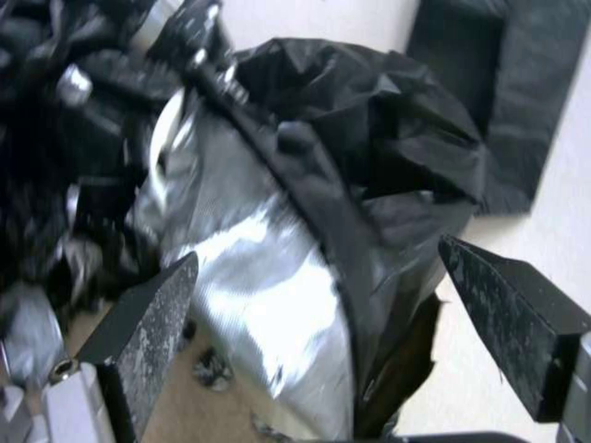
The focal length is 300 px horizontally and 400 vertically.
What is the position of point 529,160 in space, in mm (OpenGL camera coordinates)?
(306, 62, -386)

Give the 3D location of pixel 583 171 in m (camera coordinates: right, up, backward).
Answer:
(0.363, 0.050, -0.371)

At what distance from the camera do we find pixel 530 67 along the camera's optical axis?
365mm

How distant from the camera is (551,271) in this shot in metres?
0.400

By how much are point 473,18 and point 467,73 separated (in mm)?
52

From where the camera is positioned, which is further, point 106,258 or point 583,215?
point 106,258

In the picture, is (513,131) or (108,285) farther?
(108,285)

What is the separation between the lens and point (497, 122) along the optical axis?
385 millimetres

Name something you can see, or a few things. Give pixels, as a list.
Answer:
- bag [265,289]

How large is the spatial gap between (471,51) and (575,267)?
9.92 inches

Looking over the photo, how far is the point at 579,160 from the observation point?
1.220 ft

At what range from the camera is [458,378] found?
489mm

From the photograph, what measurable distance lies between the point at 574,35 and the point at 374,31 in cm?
26.3

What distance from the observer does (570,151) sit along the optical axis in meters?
0.376

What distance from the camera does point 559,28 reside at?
346mm

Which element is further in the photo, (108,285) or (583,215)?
(108,285)

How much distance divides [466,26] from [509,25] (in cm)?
5.0

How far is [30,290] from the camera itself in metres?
0.406
